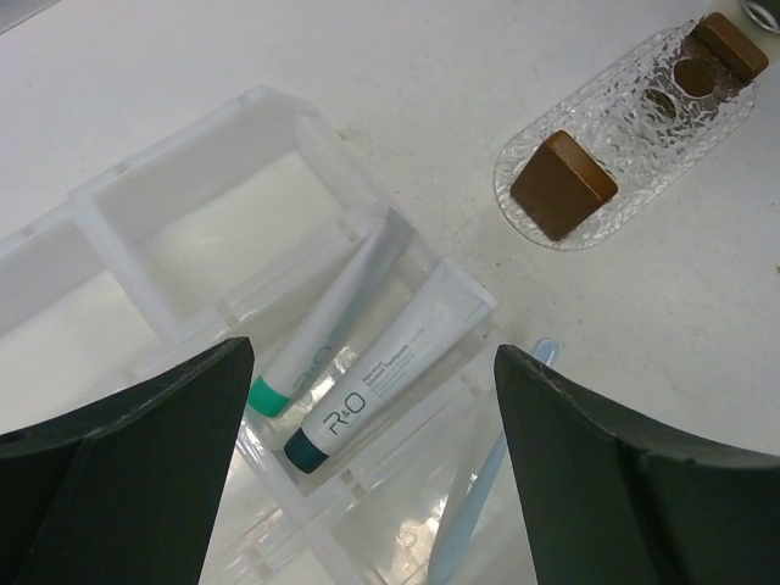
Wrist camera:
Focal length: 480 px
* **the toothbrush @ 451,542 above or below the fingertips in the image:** Below.
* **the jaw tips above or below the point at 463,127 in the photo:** Below.
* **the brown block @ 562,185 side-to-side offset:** Right: 4.9 inches.
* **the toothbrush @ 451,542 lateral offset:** Right: 1.9 inches.
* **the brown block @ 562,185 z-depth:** 13.3 inches.
